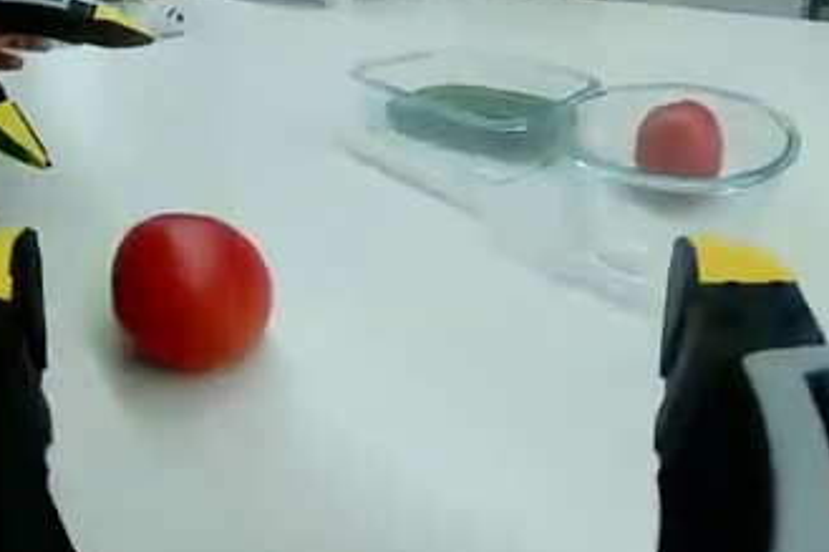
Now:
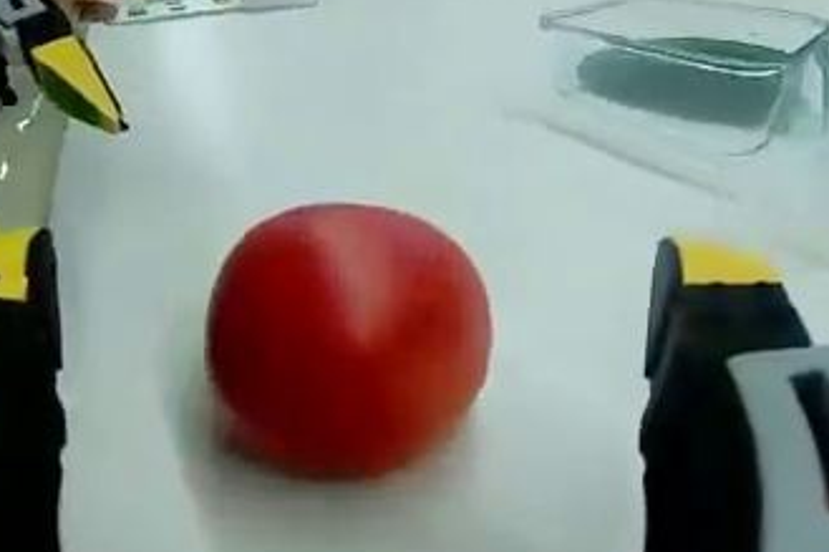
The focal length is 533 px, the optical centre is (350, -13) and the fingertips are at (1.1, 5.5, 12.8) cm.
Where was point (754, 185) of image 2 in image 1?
[510, 209]
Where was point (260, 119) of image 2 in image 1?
[136, 147]
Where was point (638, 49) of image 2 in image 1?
[420, 102]
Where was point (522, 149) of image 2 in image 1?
[326, 175]
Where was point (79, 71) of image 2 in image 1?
[15, 126]
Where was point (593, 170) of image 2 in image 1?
[376, 193]
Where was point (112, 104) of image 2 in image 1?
[39, 148]
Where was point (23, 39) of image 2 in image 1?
out of view
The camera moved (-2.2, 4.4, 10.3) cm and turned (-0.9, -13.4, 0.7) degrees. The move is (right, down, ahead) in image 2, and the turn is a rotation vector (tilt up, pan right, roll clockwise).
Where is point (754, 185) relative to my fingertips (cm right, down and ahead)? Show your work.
In image 1: (510, 209)
Lens distortion: too large to triangulate
Depth by eye: about 19.3 cm
Right of the camera: about 19.9 cm
Down from the camera: about 9.8 cm
From the fingertips = (right, down, depth) - fingertips = (19.9, 9.8, 19.3) - (1.1, 5.5, 12.8) = (18.8, 4.3, 6.5) cm
Between the fingers? no
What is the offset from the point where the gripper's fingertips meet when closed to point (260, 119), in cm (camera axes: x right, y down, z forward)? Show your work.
In image 1: (136, 147)
Lens distortion: too large to triangulate
Depth by eye: about 37.3 cm
Right of the camera: about -6.5 cm
Down from the camera: about 9.6 cm
From the fingertips = (right, down, depth) - fingertips = (-6.5, 9.6, 37.3) - (1.1, 5.5, 12.8) = (-7.6, 4.1, 24.5) cm
Between the fingers? no
